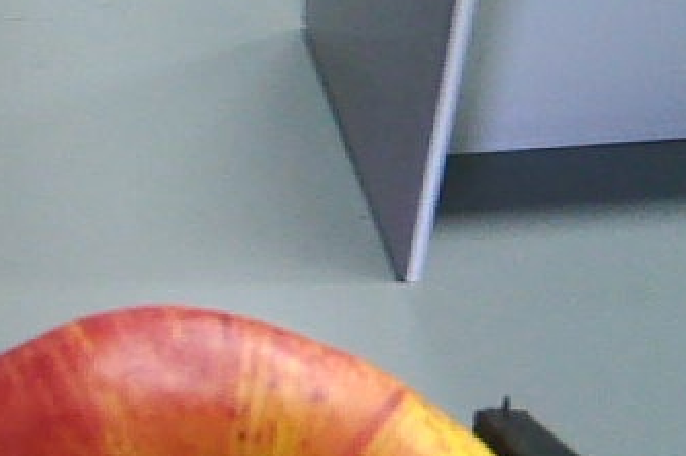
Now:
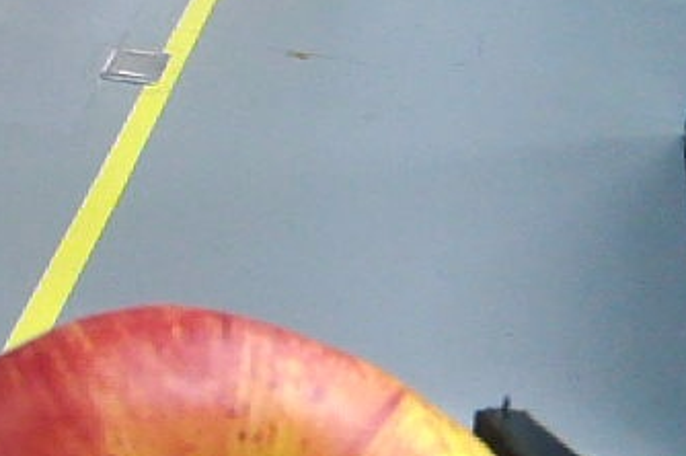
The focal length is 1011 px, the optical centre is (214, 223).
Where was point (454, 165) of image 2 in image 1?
[123, 90]
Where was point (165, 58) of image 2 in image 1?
out of view
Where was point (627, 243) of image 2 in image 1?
[278, 121]
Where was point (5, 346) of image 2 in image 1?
out of view
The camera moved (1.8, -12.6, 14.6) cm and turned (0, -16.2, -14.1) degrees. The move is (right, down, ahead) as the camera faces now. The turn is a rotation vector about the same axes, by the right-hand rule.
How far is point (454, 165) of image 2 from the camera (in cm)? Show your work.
Match in image 1: (123, 90)
Lens distortion: small
With the camera's turn undone = (123, 90) rotated by (0, 16.2, 14.1) degrees = (445, 105)
Parallax in y = 105 - 165 = -60 px
Pixels from centre = 105 - 223 = -118 px
Depth = (focal length * move down - pixels from centre * move ahead) / parallax = (1011 * (-12.6) - (-118) * 14.6) / (-60) = (-12738.6 - (-1722.8)) / (-60) = -11015.8 / (-60) = 183.6 cm
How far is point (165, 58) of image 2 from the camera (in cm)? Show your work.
Match in image 1: out of view, so can't triangulate
Depth ~ 210.7 cm
